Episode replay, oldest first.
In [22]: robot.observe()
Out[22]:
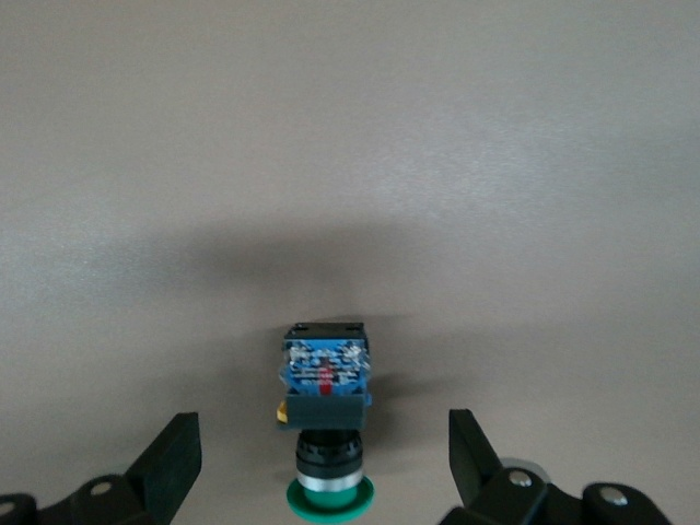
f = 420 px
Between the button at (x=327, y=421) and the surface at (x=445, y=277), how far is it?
81 mm
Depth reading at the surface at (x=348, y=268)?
194 mm
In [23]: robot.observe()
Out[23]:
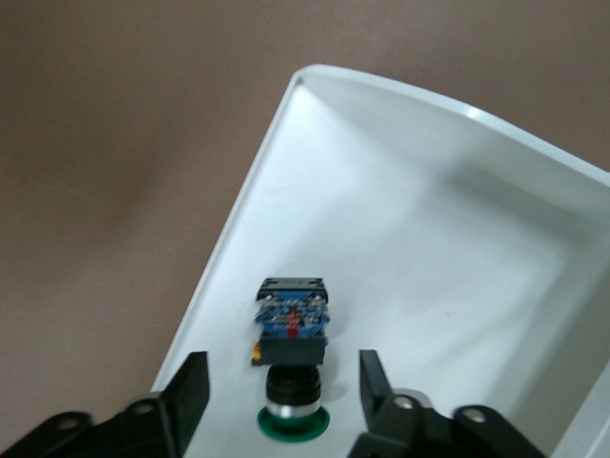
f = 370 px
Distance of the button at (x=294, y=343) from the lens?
187 mm
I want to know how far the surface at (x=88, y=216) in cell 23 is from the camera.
282 mm
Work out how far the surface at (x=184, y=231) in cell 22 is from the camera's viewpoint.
195 mm
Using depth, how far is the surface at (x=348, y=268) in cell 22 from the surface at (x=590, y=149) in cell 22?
119 mm
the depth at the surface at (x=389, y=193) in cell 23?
207 mm
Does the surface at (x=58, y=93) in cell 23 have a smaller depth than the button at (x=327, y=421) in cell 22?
No
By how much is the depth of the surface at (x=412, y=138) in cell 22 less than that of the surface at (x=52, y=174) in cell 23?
91 mm
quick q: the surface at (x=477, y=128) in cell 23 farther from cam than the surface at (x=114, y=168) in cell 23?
No
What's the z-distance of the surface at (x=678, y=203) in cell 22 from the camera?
185 mm
